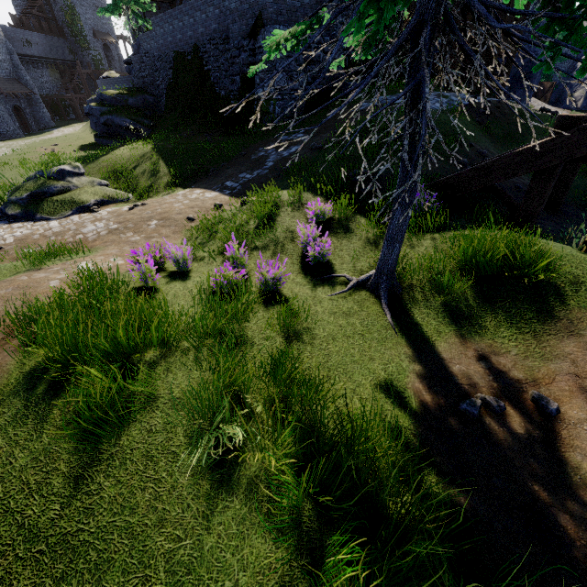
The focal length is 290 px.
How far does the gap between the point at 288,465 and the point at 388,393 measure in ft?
4.86

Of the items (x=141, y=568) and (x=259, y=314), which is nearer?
(x=141, y=568)

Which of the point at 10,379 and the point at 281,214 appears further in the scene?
the point at 281,214

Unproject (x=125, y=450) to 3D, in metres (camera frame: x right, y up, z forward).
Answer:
(-1.49, -1.40, 2.61)

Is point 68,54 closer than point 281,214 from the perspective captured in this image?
No

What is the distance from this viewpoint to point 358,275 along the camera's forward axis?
5.47 meters

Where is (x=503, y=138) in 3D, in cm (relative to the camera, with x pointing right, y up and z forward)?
(860, 631, 1198)

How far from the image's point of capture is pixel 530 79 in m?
28.0

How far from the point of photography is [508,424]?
3080 millimetres

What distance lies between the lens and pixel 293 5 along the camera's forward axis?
46.4 ft

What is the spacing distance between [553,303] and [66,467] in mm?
5836

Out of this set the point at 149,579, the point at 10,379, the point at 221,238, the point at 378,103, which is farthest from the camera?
the point at 221,238

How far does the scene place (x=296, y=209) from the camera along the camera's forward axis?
296 inches

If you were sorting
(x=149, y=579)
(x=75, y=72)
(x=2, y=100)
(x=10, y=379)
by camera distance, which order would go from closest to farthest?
1. (x=149, y=579)
2. (x=10, y=379)
3. (x=2, y=100)
4. (x=75, y=72)

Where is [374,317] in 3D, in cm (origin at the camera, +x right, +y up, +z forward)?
(126, -38, 457)

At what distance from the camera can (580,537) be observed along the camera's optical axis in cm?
220

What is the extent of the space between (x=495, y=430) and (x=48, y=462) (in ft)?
13.9

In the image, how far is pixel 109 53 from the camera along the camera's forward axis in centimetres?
5262

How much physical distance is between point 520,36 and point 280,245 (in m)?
4.72

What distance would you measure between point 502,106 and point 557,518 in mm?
16394

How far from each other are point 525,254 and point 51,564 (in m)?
6.01

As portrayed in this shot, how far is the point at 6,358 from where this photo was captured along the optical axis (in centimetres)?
360

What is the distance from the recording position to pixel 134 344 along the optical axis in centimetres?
338
